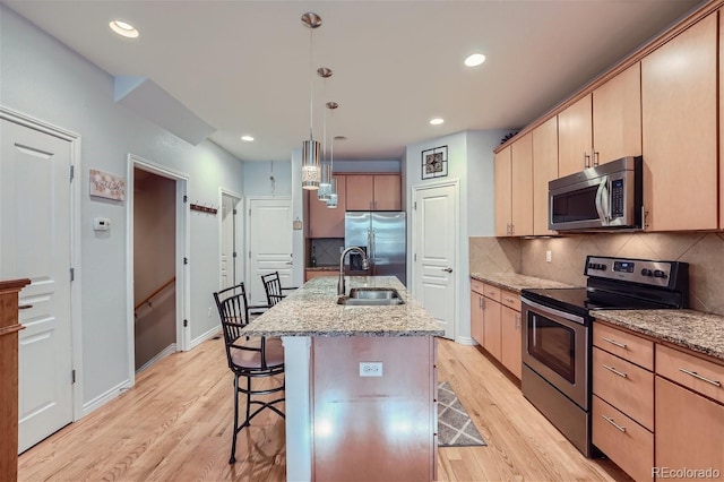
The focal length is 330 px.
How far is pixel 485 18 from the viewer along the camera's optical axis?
1.96 meters

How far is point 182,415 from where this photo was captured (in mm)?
2439

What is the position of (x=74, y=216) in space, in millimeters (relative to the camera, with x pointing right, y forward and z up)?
(-2050, 2338, 173)

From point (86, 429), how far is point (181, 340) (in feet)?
5.26

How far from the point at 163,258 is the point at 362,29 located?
362 centimetres

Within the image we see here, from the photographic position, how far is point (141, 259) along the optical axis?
4.20 meters

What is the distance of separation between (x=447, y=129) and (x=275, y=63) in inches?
88.2

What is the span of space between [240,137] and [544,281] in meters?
3.92

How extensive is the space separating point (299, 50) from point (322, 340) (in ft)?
6.35

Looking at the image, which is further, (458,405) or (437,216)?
(437,216)

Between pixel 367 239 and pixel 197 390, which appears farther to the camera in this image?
pixel 367 239

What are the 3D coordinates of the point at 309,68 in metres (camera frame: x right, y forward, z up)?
(-0.40, 2.51, 1.32)

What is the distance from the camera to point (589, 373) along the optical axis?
1.89 m

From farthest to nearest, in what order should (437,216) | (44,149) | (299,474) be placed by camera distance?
(437,216) → (44,149) → (299,474)

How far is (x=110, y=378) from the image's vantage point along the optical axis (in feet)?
8.80

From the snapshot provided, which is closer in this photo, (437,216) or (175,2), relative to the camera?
(175,2)

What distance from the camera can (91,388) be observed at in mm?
2490

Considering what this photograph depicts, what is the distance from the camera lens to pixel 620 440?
5.57ft

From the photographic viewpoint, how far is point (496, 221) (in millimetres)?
3904

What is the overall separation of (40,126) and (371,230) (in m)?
3.51

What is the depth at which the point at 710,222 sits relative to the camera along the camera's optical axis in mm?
1507

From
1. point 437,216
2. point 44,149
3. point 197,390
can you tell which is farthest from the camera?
point 437,216

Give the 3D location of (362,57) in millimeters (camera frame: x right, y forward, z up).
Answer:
(4, 2355, 1319)
